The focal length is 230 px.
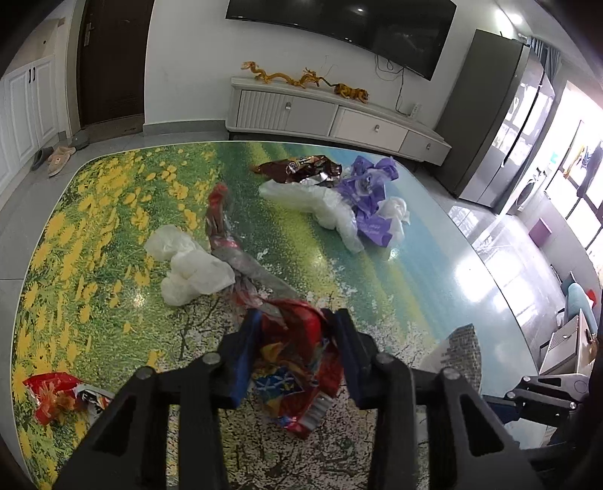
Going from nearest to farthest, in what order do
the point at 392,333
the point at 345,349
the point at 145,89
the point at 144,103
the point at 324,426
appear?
1. the point at 345,349
2. the point at 324,426
3. the point at 392,333
4. the point at 145,89
5. the point at 144,103

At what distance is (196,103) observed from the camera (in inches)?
46.64

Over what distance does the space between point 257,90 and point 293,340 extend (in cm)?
130.7

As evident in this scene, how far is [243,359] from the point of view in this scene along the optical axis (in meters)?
0.082

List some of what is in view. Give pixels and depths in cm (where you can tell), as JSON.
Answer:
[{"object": "TV cabinet", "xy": [332, 117], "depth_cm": 125.0}, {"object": "brown wrapper", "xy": [302, 168], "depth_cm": 25.1}, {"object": "crumpled white bag", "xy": [189, 264], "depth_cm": 13.8}, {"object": "small red wrapper", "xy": [57, 396]}, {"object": "red snack bag", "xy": [298, 362], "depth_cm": 10.4}]

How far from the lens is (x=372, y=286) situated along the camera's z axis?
19.8 centimetres

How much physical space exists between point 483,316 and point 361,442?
214 mm

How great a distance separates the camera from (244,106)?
1.065 metres

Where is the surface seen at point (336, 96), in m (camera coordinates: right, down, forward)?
(0.241, -0.995, 1.207)

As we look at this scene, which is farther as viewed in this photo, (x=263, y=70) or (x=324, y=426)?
(x=263, y=70)

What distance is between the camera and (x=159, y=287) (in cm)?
15.0

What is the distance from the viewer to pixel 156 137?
1229mm

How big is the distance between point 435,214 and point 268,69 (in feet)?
4.683

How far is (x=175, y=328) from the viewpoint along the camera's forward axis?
13.5 cm

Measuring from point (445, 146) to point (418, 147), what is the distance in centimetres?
33.7

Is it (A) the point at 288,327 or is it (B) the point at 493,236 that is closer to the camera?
(A) the point at 288,327

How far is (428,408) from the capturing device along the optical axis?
62mm

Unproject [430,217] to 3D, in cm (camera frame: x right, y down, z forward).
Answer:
(20.2, -5.6, 31.1)
